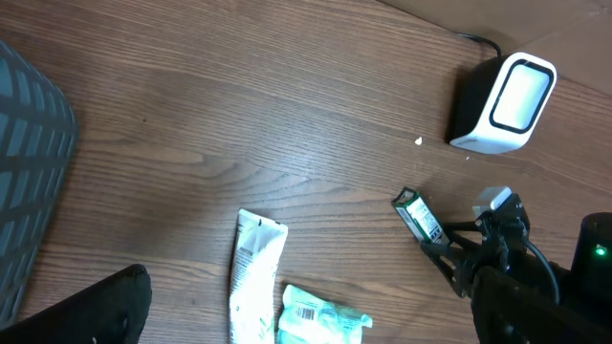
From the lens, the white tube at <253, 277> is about 33 centimetres away.
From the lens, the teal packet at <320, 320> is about 36 centimetres away.
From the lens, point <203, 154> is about 36 centimetres away.
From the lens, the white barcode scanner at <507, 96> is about 39 centimetres away.
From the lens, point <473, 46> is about 46 centimetres away.
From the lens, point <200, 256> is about 36 centimetres away.
